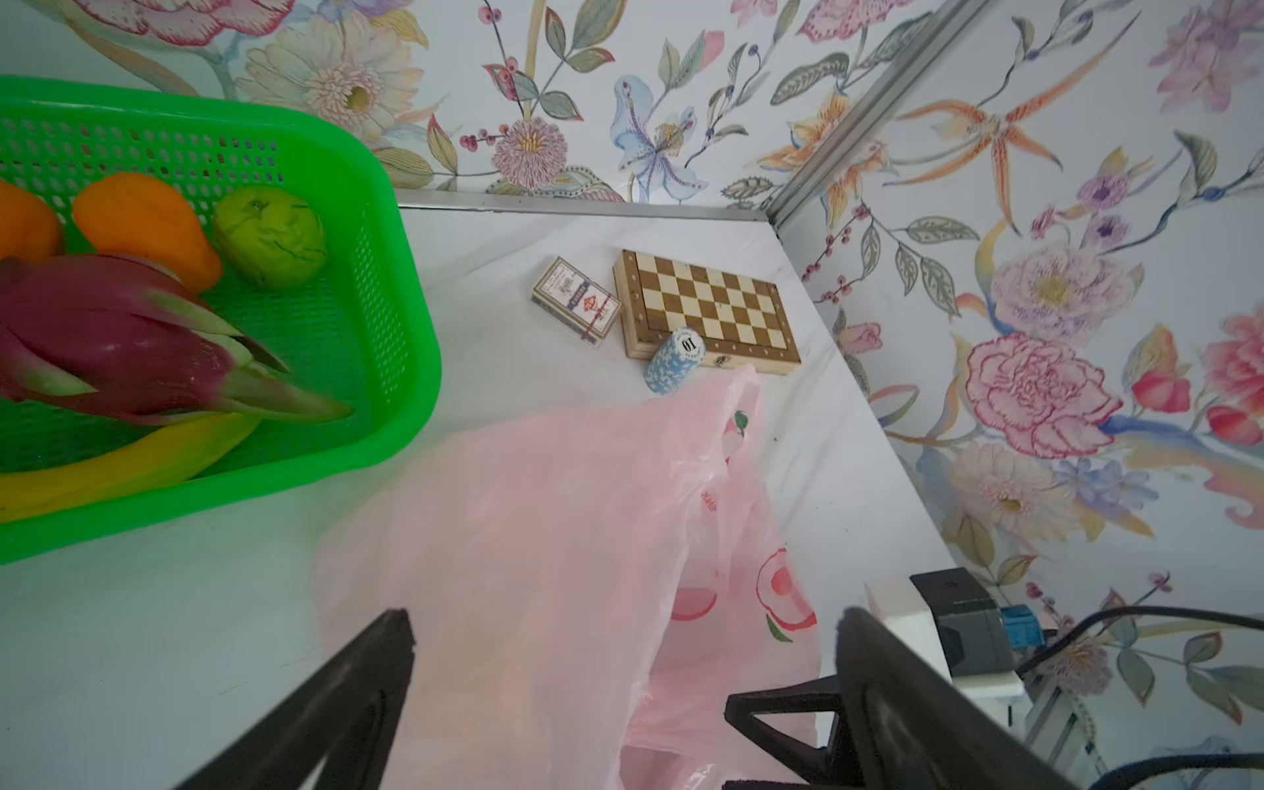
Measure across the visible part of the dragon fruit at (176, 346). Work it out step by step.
Physical span ~ 7.9 cm
Edges: (176, 278), (176, 420)
Span in pixels = 420 - 278 = 142 px
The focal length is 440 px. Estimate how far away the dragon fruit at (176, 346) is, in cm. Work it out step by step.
Depth = focal length * physical span / span in pixels = 440 * 7.9 / 142 = 24.5 cm
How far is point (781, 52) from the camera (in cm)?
53.4
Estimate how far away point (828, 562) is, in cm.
49.5
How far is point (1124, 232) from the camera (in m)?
0.47
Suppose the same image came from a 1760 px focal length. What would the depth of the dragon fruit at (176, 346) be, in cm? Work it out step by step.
Depth = focal length * physical span / span in pixels = 1760 * 7.9 / 142 = 97.9 cm
